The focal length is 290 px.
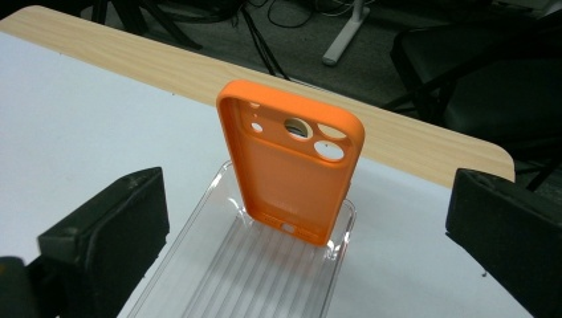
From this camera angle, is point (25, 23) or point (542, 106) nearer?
point (25, 23)

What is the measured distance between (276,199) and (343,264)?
83 millimetres

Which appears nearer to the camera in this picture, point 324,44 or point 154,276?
point 154,276

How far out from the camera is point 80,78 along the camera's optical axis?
37.5 cm

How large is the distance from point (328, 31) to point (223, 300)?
59.96 inches

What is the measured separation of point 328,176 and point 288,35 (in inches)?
57.99

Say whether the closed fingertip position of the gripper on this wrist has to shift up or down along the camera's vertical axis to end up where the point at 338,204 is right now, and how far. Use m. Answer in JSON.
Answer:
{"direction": "down", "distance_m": 0.022}

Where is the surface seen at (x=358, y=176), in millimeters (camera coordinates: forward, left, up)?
(287, -78, -18)

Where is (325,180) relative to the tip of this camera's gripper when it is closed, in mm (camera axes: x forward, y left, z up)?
(62, -18, -7)

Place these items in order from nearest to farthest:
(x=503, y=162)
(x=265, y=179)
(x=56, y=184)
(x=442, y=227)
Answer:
1. (x=265, y=179)
2. (x=442, y=227)
3. (x=56, y=184)
4. (x=503, y=162)

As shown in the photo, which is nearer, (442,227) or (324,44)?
(442,227)

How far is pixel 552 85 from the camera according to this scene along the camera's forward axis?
0.645 m

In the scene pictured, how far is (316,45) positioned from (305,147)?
1405mm

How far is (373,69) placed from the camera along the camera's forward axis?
1335 millimetres

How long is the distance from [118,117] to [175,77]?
0.103 metres

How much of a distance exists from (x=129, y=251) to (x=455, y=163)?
0.344m

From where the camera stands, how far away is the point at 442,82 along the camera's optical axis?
570 millimetres

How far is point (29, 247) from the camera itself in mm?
254

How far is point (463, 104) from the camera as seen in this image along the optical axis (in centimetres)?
61.7

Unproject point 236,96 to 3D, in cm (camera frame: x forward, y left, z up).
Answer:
(13.4, 2.0, 2.9)

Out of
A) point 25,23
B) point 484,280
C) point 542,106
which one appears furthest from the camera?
point 542,106

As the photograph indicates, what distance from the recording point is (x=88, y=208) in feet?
0.203

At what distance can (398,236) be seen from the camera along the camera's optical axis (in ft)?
0.831

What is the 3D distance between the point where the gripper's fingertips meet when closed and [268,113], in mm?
52

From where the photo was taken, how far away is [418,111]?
26.11 inches

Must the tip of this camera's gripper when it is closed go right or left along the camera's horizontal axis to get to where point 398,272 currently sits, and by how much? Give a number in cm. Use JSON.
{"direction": "right", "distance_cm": 8.9}

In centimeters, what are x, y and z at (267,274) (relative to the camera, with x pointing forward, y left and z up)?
(23.6, 1.1, -9.6)
